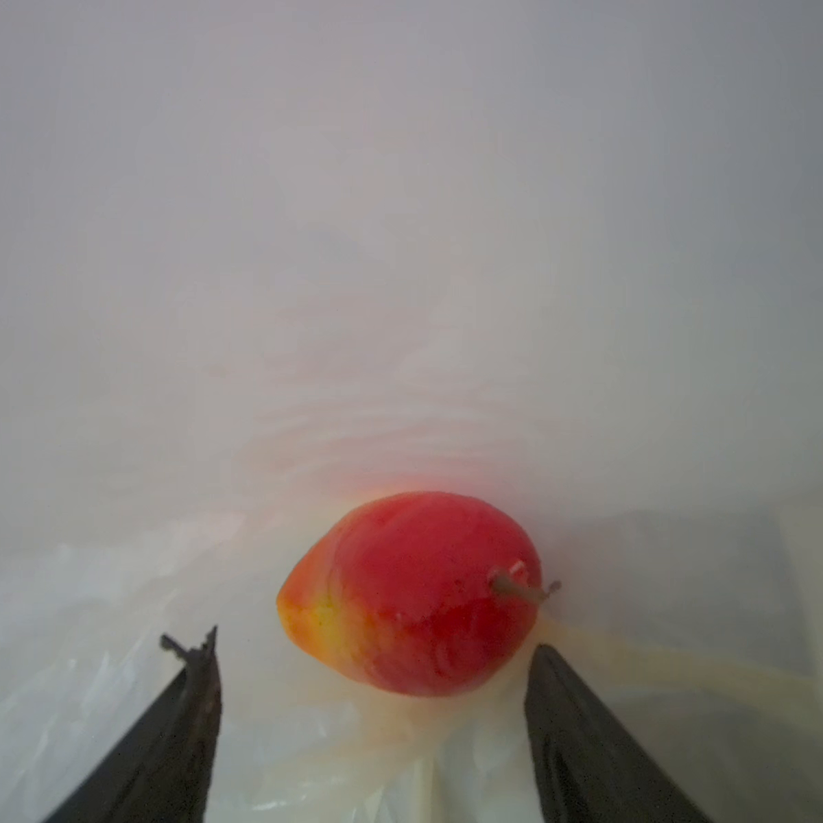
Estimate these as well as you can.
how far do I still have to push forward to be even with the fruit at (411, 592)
14 mm
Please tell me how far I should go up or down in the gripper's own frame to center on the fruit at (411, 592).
up by 6 mm
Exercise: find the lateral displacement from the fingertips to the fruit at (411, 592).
right by 8 mm
